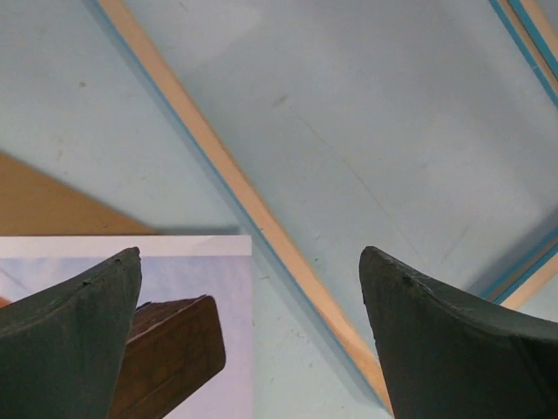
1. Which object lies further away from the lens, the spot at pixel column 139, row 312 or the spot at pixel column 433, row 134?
The spot at pixel column 433, row 134
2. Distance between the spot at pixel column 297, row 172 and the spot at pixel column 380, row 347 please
About 20.7 cm
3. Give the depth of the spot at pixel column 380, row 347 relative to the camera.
About 12.9 cm
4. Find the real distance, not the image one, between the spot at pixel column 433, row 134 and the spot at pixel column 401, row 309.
About 28.3 cm
